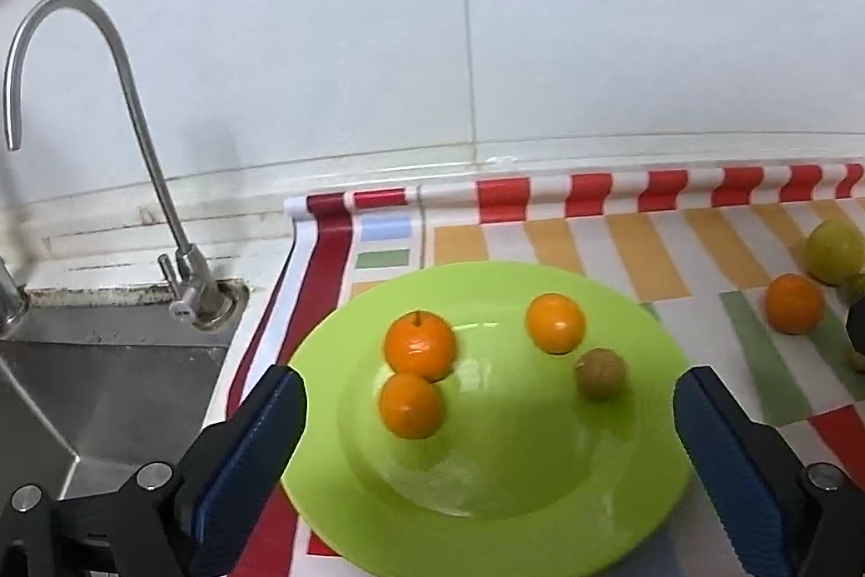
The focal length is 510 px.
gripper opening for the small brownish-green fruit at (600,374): 1.1 inches
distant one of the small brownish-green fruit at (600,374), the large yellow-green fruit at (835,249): the large yellow-green fruit
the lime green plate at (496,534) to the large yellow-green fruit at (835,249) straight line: 11.8 inches
